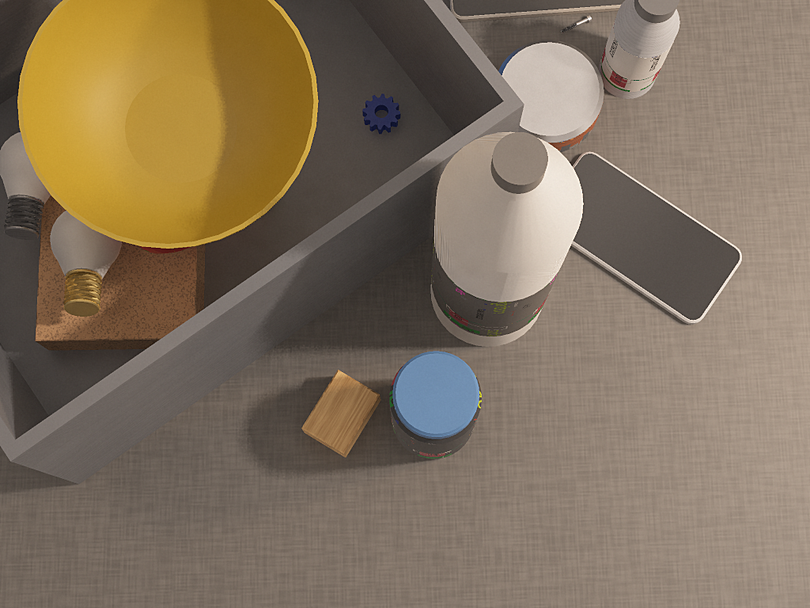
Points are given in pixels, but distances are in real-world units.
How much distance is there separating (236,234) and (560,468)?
30.7 cm

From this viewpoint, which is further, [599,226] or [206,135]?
[599,226]

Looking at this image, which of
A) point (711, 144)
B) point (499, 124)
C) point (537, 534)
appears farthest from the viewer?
point (711, 144)

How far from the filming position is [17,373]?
972mm

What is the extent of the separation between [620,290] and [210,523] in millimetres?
359

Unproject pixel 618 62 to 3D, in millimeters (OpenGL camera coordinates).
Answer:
(162, 183, -979)

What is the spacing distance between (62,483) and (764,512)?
0.525m

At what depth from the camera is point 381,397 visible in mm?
981

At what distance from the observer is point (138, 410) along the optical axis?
893 millimetres

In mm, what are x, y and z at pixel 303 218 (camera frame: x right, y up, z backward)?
(-79, 67, -1009)

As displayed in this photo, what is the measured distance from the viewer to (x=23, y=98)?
2.716ft

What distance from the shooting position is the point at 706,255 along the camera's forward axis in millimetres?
995

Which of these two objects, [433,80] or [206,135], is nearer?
[206,135]

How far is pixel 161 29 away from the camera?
89.3cm

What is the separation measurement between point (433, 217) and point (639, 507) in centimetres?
26.5

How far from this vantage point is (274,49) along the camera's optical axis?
2.879 feet

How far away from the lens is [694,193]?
1015 millimetres

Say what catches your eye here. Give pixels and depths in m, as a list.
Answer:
- jar (434, 404): 0.854 m
- block (341, 413): 0.948 m
